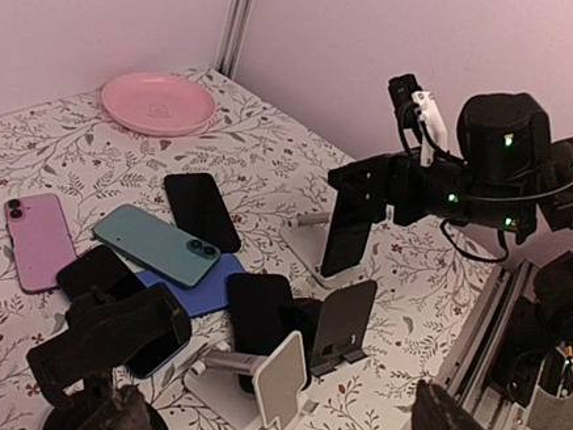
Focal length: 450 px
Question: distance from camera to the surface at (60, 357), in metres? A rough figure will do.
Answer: About 0.17 metres.

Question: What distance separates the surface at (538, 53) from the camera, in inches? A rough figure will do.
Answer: Its depth is about 23 inches.

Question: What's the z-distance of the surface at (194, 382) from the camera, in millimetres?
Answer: The camera is 394 millimetres from the surface at (194, 382).

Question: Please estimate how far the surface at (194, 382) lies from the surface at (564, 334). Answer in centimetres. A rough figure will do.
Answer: Just about 43 centimetres.

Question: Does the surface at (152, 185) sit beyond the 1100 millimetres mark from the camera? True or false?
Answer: False.

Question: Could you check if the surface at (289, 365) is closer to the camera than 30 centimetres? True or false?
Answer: False.

